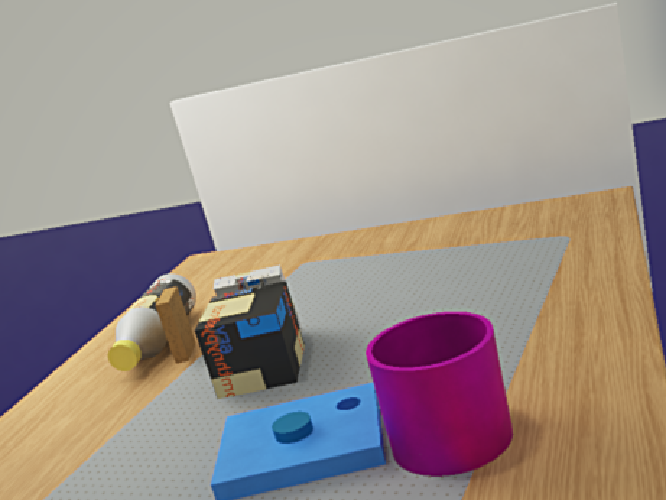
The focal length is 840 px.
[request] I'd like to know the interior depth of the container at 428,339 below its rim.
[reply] About 80 mm.
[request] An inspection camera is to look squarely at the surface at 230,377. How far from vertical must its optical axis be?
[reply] About 90 degrees.
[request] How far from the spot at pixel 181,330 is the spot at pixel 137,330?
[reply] About 45 mm.
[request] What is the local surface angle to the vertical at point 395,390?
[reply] About 1 degree.
